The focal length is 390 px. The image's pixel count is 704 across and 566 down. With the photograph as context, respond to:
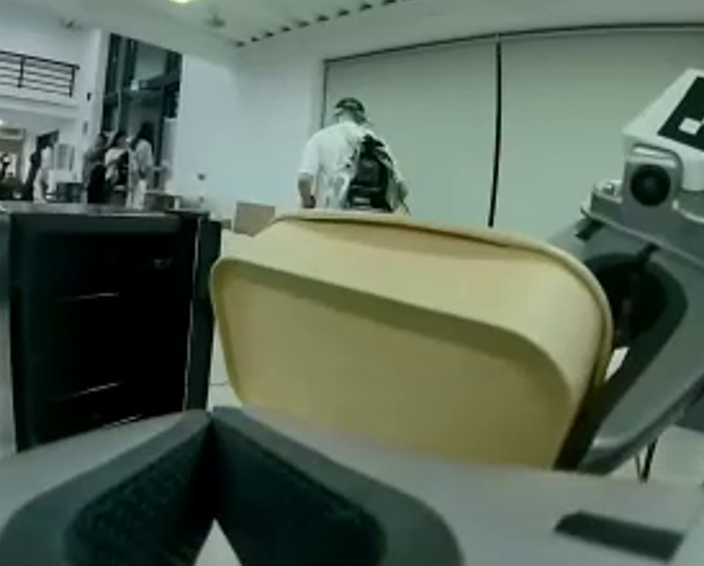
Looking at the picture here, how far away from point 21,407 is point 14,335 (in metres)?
0.139

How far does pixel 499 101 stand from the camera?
10.368 feet

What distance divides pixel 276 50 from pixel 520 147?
2.656m

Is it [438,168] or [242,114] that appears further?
[242,114]

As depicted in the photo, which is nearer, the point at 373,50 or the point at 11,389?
the point at 11,389

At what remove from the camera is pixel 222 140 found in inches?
168.29

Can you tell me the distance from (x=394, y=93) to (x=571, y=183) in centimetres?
171.6

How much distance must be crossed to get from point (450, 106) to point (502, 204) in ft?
3.093

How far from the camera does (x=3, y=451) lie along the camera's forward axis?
56.9cm

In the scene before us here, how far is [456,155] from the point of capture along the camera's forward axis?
3401mm

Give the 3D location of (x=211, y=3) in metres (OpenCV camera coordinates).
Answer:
(-1.151, -2.624, 2.904)

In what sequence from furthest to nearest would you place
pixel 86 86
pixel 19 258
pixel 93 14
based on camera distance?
pixel 86 86 > pixel 93 14 > pixel 19 258

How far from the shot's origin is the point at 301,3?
308.4 centimetres

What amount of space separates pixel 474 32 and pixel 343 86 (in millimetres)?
1360

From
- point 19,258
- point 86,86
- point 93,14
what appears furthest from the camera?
point 86,86

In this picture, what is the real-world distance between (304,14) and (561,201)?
9.351ft

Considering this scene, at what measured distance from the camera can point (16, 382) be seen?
0.481 meters

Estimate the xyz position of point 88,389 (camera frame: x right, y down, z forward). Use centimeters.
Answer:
(-54.0, 25.4, 70.2)

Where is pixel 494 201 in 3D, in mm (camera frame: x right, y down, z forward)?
(1213, -642, 3341)

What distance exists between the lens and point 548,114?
3.033 metres

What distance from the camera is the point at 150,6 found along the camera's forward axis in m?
2.788

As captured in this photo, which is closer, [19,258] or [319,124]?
[19,258]

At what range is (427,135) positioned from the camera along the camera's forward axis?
3471mm
